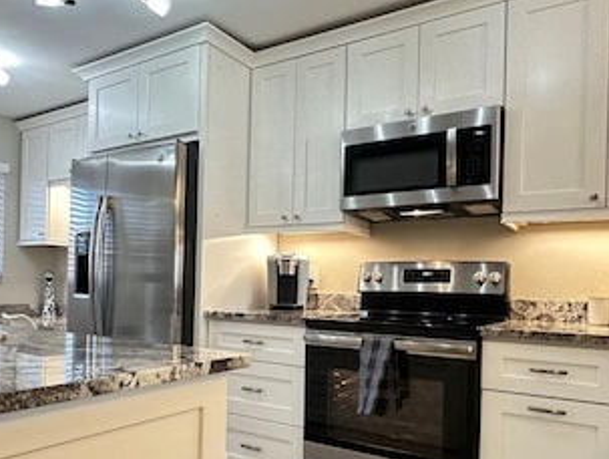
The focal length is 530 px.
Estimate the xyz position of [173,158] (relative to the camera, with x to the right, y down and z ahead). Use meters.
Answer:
(-0.71, -0.37, 2.91)

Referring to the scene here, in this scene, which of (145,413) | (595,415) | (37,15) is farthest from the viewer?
(37,15)

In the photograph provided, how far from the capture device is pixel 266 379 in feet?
8.69

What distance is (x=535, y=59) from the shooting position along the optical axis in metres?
2.41

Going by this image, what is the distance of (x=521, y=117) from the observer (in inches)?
95.0

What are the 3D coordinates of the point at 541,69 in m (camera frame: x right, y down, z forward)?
(1.01, -0.66, 2.39)

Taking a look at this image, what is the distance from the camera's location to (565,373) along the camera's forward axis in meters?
1.93

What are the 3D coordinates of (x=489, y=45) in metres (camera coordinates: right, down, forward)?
(0.83, -0.81, 2.53)

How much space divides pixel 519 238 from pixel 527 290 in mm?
262

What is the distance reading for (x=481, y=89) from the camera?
8.27ft

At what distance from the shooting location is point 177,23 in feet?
9.60

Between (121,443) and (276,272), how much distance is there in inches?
87.6

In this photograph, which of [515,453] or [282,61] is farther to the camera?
[282,61]

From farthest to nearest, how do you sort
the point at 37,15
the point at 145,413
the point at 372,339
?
the point at 37,15
the point at 372,339
the point at 145,413

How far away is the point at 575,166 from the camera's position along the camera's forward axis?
2.28 m

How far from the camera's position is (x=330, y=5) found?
2752mm

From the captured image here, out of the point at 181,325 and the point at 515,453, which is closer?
the point at 515,453

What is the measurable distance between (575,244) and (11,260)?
13.6ft

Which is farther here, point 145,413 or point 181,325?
point 181,325

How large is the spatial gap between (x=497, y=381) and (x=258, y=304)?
1614mm

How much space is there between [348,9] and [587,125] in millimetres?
1266

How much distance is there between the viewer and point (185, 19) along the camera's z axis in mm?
2886

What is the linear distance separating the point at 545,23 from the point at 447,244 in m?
1.09
